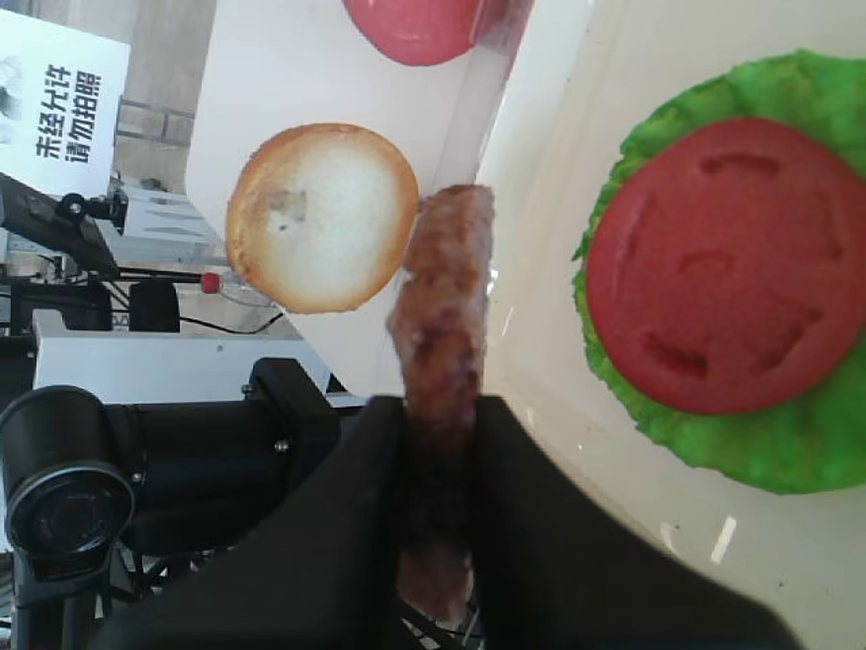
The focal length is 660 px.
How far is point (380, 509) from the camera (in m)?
0.086
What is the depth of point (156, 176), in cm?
329.0
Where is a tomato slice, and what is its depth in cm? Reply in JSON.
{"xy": [738, 264], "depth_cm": 18.2}
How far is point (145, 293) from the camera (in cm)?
231.4
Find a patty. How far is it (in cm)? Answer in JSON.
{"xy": [440, 312], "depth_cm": 10.9}
